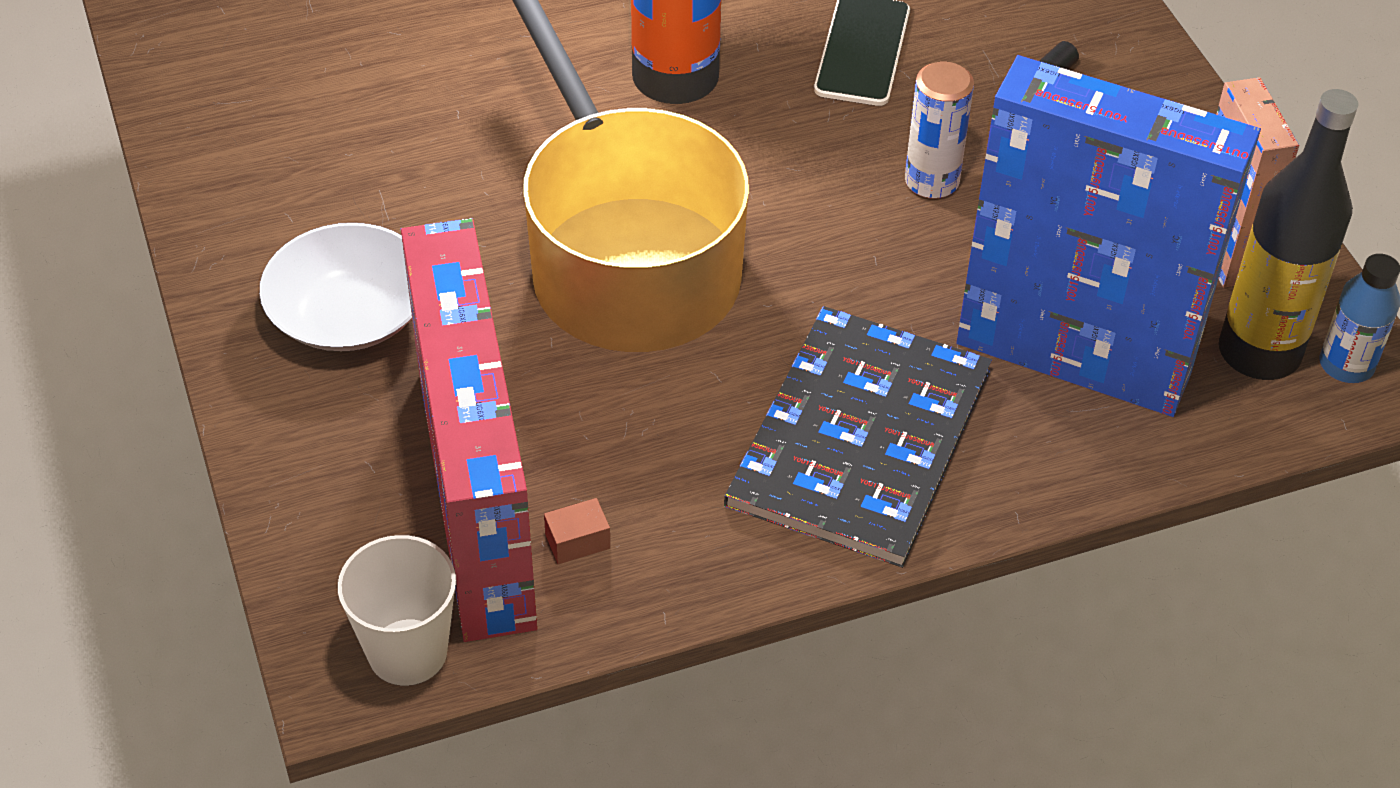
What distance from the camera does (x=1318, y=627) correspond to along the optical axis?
2.714m

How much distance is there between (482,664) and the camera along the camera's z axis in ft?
5.798

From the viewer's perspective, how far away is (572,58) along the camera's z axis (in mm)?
2235

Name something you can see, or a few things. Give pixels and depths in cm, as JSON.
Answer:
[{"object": "book", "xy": [859, 436], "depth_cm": 190.3}, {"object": "bowl", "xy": [338, 287], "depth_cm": 202.3}]

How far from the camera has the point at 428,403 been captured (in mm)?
1754

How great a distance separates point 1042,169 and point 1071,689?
3.357 feet

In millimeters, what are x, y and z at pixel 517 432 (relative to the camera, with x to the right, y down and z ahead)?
(-159, 34, 1921)

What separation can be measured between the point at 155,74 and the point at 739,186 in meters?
0.636

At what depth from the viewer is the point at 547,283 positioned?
196.9 cm

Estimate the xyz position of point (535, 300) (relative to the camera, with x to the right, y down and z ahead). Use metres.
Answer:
(-0.151, -0.086, 2.021)

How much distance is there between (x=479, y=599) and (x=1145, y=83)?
0.923 metres

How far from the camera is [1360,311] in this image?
1906 millimetres

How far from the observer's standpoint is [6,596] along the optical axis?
271.5cm

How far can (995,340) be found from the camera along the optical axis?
1.969 m

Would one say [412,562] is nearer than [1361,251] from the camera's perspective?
Yes

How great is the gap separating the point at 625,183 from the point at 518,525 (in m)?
0.512

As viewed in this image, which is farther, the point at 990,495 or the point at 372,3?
the point at 372,3

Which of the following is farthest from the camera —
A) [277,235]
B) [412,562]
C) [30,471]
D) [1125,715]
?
[30,471]
